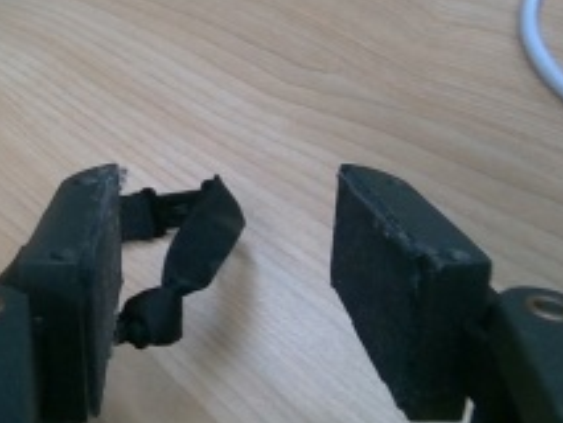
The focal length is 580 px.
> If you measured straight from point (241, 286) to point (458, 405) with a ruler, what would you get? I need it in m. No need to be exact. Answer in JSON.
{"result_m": 0.09}
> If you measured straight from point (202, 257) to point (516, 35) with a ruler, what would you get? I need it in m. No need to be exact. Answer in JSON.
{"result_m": 0.15}
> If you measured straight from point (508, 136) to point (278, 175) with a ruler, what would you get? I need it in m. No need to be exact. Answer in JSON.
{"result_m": 0.07}
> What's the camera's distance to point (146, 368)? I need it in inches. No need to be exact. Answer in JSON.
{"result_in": 6}
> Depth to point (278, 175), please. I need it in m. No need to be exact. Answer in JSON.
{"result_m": 0.19}
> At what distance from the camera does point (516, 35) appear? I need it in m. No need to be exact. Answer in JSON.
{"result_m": 0.22}
